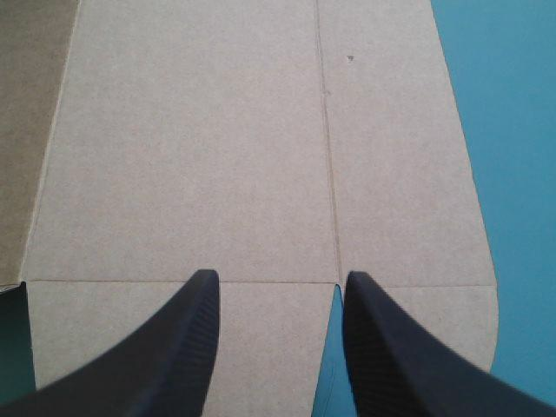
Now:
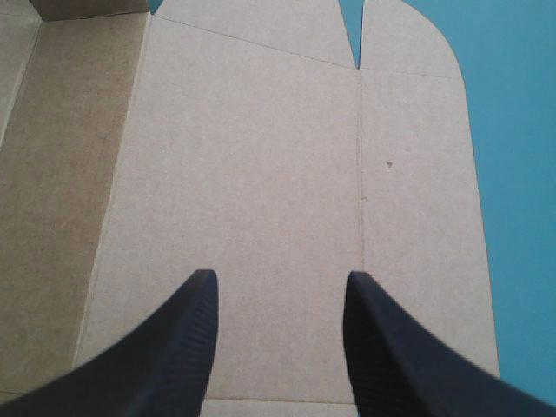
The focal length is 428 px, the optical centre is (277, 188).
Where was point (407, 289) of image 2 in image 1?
[429, 167]
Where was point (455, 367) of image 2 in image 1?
on the gripper
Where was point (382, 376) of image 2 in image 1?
on the gripper
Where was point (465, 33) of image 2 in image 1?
out of view
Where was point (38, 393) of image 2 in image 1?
on the gripper
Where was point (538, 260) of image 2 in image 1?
out of view
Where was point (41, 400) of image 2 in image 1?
on the gripper
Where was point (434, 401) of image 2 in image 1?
on the gripper
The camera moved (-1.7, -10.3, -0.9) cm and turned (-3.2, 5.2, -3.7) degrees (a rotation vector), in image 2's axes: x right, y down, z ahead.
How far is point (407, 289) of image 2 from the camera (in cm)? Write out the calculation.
Same point in image 1: (429, 167)
Lens distortion: small
Without the rotation = (429, 167) rotated by (3.2, -5.2, 3.7) degrees = (389, 152)
Parallax in y = 152 - 289 = -137 px
Pixels from centre = 152 - 188 = -36 px
Depth = (focal length * move down - pixels from centre * move ahead) / parallax = (428 * (-10.3) - (-36) * (-0.9)) / (-137) = (-4408.4 - 32.4) / (-137) = -4440.8 / (-137) = 32.4 cm
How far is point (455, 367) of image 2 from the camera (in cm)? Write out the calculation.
Same point in image 1: it moves with the camera, so can't triangulate
Estimated depth: about 7.5 cm
